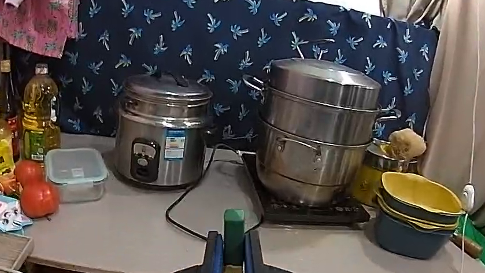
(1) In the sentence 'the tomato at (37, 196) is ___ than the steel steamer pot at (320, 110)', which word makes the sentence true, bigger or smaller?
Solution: smaller
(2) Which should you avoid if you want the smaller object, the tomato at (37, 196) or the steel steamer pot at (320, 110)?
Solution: the steel steamer pot
